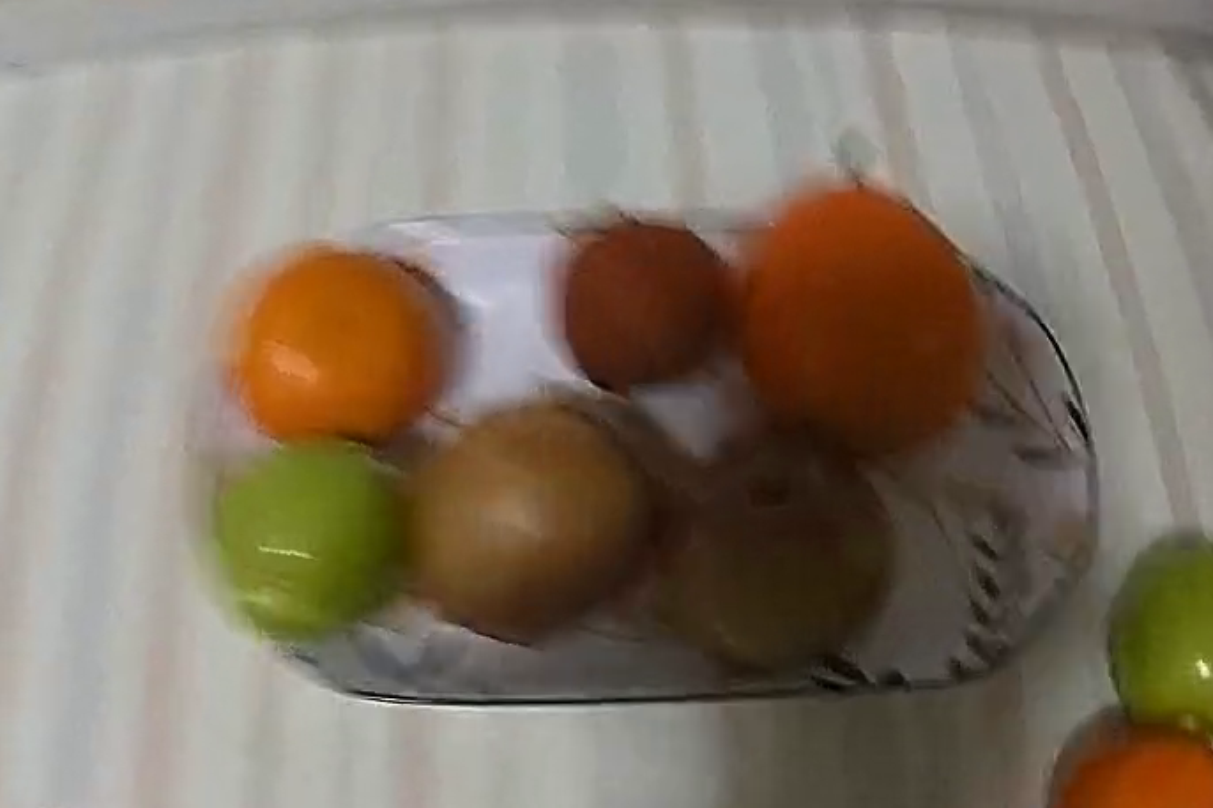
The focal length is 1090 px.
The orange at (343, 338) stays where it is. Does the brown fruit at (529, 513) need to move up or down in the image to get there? up
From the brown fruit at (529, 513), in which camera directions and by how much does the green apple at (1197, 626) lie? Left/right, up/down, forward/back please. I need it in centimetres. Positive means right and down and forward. 19.2, 3.3, 1.0
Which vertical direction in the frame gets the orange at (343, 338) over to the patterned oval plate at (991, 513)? down
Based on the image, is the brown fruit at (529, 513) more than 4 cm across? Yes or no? Yes.
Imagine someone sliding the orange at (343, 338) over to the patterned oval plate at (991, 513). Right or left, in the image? right
